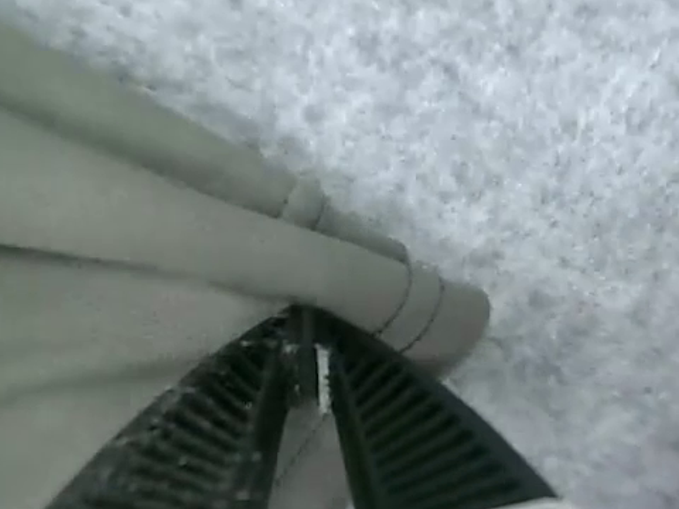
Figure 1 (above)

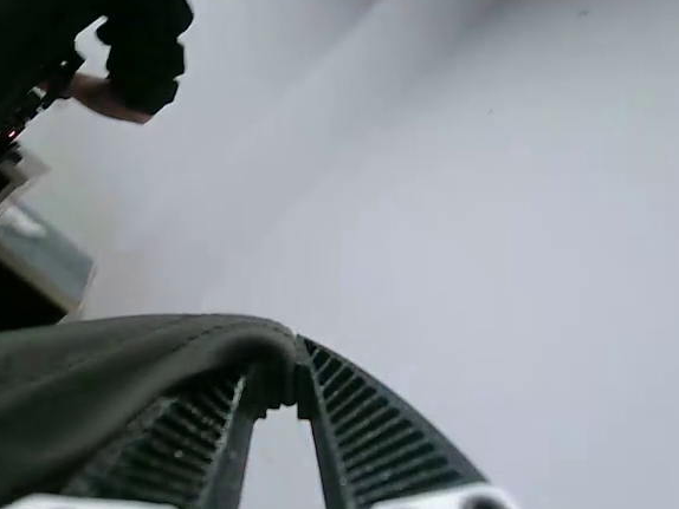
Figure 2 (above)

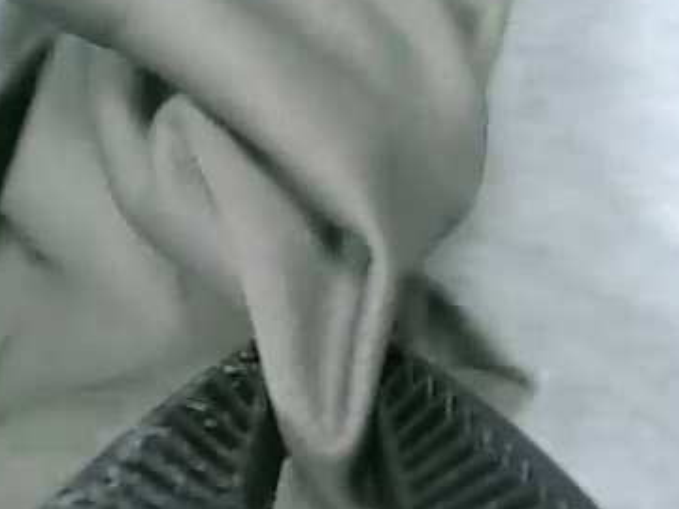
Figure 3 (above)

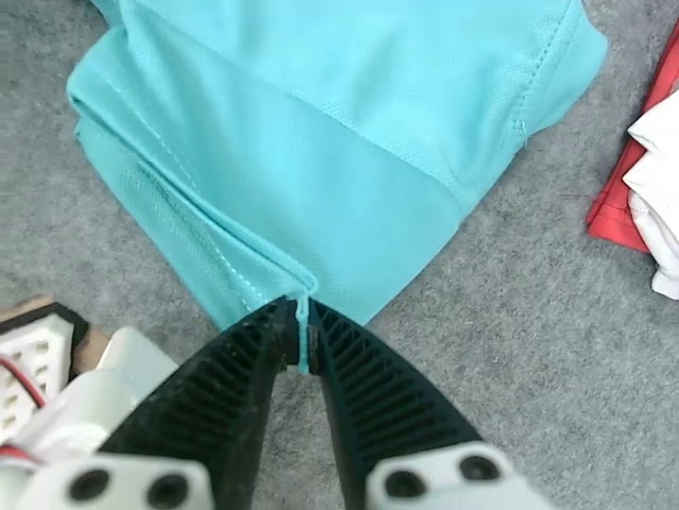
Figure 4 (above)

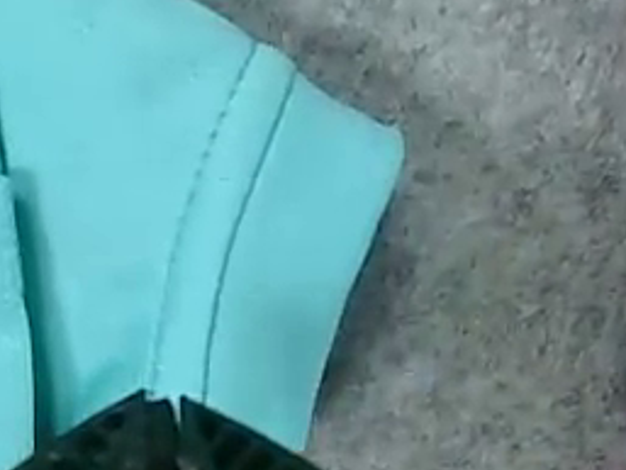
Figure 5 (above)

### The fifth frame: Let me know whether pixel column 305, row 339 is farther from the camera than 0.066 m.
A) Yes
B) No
A

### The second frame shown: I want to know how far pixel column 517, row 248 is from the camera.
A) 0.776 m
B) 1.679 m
A

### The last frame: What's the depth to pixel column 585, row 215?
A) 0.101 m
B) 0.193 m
B

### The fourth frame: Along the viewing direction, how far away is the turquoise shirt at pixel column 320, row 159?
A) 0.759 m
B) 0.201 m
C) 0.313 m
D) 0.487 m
B

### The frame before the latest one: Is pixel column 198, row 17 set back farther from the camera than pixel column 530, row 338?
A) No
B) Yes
A

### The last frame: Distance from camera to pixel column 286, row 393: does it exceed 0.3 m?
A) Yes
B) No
B

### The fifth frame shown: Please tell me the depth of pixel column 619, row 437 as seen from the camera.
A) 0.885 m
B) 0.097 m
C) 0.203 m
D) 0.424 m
C

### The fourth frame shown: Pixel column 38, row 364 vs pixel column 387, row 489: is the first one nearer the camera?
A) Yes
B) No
B

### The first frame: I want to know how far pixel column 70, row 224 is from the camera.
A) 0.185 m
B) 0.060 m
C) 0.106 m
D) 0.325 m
C

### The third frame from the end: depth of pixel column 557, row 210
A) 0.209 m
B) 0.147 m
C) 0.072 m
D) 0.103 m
A

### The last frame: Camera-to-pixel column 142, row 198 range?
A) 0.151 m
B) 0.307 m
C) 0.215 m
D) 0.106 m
A

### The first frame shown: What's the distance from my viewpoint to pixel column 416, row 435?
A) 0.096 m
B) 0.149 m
A

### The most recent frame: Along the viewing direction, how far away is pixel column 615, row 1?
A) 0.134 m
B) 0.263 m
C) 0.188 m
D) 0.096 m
C

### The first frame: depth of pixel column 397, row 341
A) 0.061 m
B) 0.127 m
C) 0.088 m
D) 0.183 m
B

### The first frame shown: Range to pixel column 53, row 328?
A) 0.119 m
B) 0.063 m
A

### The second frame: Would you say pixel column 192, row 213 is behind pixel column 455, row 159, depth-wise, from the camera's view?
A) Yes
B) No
A

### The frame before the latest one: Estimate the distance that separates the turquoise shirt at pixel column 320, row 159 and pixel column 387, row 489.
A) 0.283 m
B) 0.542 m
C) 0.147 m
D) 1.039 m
C

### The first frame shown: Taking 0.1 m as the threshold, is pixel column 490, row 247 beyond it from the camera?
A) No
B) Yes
B

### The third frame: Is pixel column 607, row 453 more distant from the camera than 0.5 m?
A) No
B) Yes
A

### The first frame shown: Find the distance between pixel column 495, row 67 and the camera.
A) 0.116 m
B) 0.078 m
A

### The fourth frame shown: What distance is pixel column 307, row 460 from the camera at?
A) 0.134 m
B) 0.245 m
B

